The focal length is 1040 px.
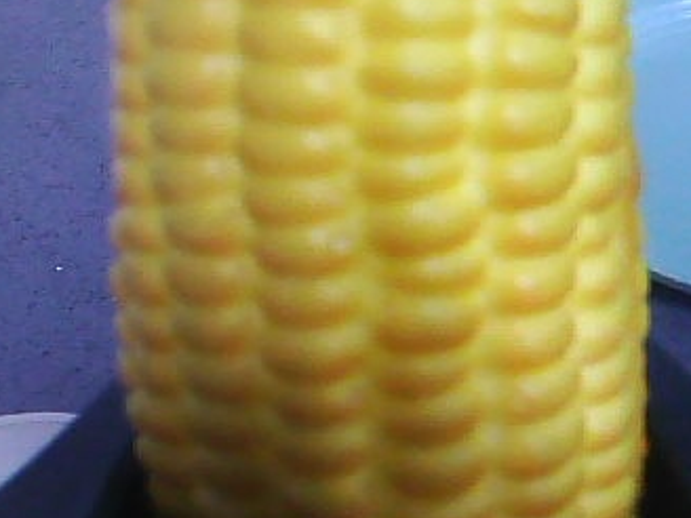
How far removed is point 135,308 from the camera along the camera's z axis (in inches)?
3.39

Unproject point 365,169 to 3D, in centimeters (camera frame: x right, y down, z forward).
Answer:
(0.1, -0.6, 7.5)

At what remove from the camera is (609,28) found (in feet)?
0.268

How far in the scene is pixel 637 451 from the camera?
0.299 ft

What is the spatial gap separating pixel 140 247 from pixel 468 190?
2.7 cm

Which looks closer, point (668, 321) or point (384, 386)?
point (384, 386)

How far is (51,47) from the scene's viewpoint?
0.563 metres

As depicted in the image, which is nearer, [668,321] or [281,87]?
[281,87]

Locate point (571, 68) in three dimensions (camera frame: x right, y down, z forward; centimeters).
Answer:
(1.7, -1.4, 7.8)

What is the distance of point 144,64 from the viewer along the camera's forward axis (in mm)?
79

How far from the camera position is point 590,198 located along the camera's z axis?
0.269 ft

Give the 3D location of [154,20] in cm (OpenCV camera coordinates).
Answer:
(-1.4, -1.8, 7.7)

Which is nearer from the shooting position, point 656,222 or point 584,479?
point 584,479

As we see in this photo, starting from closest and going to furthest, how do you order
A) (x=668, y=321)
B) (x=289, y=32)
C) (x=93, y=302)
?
(x=289, y=32) < (x=668, y=321) < (x=93, y=302)

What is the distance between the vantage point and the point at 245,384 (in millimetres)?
82

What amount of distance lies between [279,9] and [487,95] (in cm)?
1.6

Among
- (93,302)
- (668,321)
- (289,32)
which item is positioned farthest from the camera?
(93,302)

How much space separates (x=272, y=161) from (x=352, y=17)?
12 mm

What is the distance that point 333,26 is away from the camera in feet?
0.237

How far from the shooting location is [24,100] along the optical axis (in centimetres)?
53.7

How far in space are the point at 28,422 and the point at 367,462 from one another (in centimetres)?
31.9
